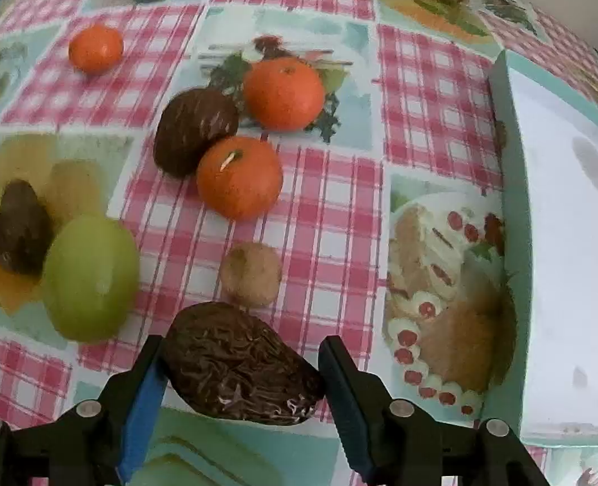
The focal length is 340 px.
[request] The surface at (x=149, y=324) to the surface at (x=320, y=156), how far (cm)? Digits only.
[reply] 10.9
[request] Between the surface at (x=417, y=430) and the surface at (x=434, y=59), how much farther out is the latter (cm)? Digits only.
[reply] 13.4
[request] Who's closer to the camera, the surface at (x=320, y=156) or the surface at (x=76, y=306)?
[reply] surface at (x=76, y=306)
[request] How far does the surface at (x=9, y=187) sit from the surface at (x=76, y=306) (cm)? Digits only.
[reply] 8.7
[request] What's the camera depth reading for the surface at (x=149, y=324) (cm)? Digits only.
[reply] 12.7
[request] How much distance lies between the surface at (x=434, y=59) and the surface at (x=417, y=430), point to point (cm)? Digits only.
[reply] 22.5
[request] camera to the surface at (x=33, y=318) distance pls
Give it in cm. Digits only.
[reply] 11.9
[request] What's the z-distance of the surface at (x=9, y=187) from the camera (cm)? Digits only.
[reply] 12.3
